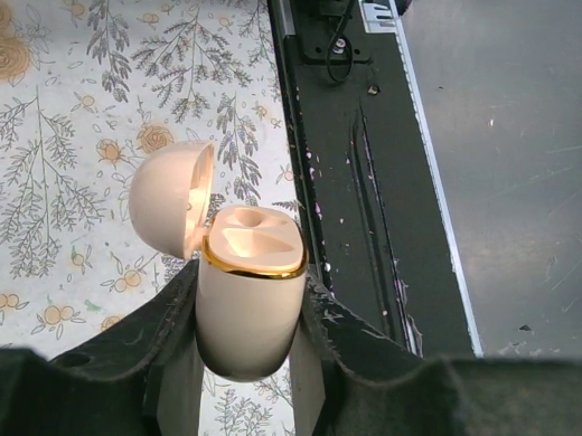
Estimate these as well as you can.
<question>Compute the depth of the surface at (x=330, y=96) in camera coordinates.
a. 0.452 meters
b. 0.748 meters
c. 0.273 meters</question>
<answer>a</answer>
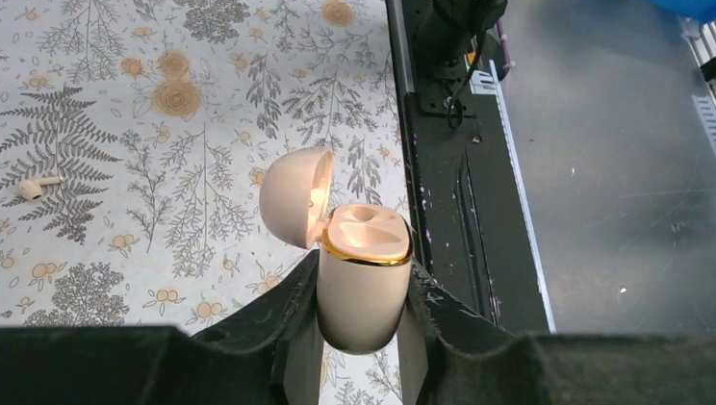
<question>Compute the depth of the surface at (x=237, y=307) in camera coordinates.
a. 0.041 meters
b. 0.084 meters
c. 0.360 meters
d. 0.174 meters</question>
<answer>c</answer>
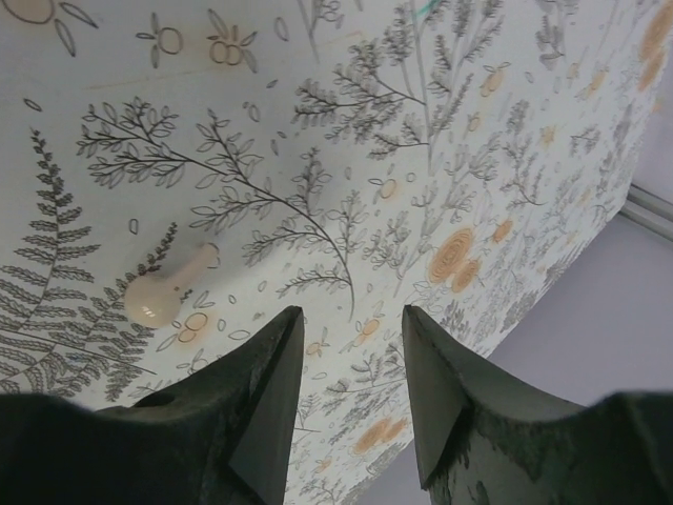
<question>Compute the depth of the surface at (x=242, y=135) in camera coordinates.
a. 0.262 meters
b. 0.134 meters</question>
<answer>b</answer>
